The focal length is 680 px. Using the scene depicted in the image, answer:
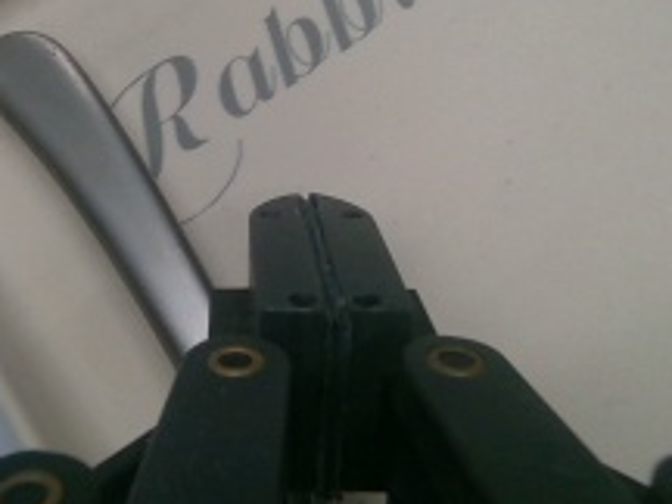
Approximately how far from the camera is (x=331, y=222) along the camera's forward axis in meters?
0.093

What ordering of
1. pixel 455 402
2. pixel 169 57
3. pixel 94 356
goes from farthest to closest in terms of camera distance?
pixel 169 57
pixel 94 356
pixel 455 402

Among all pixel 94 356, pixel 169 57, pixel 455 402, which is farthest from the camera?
pixel 169 57

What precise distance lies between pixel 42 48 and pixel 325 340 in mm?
86

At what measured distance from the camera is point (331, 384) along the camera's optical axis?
0.078 m

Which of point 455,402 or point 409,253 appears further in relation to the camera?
point 409,253

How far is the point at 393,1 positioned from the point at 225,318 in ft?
0.275

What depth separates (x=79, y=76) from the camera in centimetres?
11.8

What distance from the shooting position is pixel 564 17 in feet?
0.446

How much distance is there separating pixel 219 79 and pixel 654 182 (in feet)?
0.261

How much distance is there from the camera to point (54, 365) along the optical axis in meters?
0.104

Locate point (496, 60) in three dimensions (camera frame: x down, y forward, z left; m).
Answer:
(-0.037, 0.132, -0.030)

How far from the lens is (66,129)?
109 millimetres

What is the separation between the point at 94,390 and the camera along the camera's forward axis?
10.5 centimetres

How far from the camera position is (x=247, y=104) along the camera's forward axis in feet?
0.412

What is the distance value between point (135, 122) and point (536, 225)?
74 millimetres

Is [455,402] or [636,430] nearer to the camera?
[455,402]

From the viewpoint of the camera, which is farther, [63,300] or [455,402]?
[63,300]

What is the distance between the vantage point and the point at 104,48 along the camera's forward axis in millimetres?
128

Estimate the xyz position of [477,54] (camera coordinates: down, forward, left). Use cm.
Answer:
(-3.8, 13.2, -2.7)

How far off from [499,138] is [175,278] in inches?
2.60

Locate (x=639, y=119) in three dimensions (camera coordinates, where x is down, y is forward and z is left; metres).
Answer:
(-0.024, 0.129, -0.054)

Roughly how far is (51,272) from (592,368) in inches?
3.53
